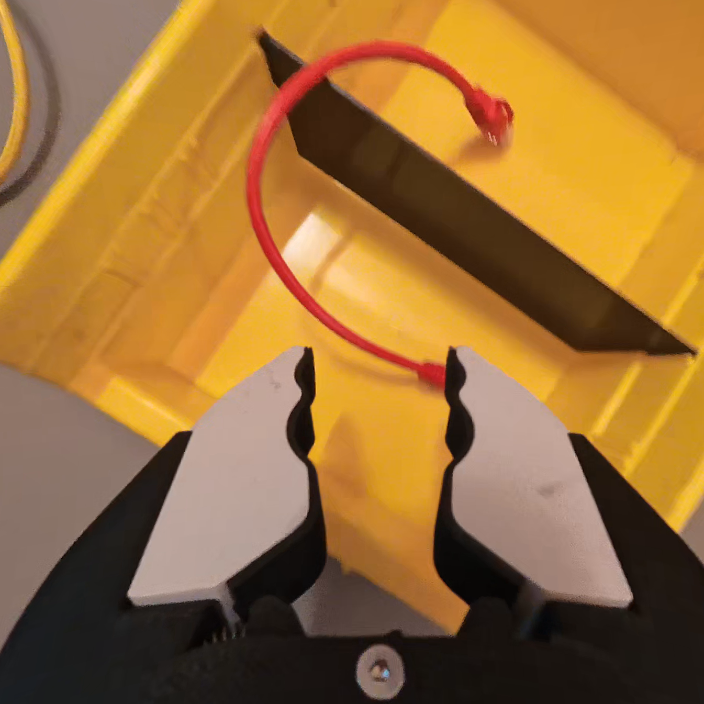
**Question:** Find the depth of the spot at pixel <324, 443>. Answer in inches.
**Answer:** Estimated at 8.9 in.

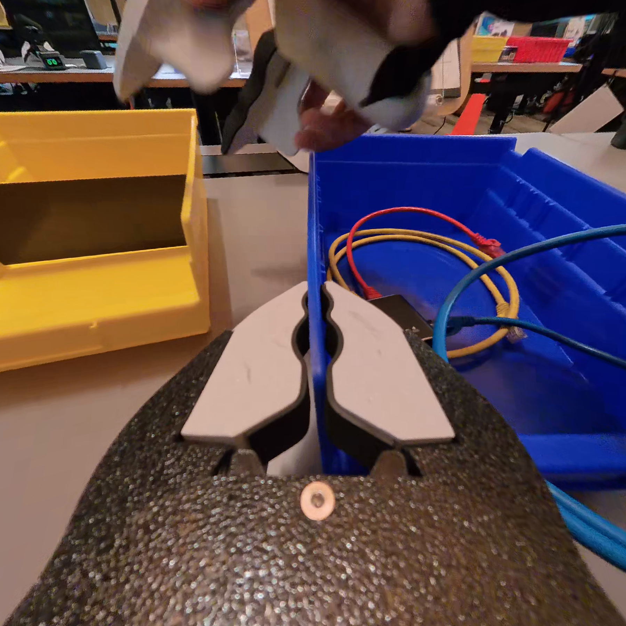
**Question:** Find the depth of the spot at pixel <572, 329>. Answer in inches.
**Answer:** Estimated at 8.2 in.

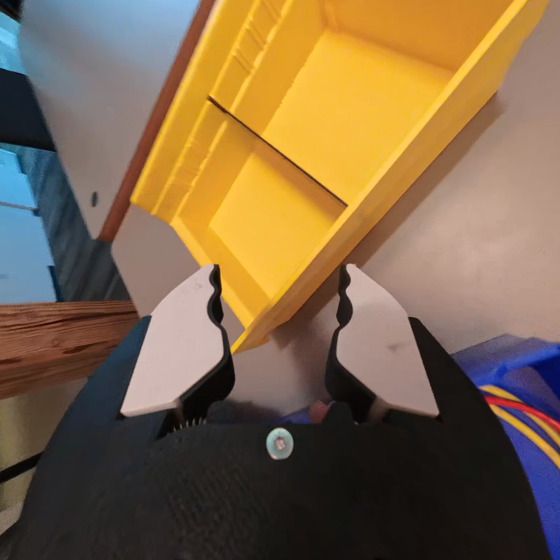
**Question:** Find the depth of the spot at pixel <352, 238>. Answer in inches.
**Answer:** Estimated at 7.4 in.

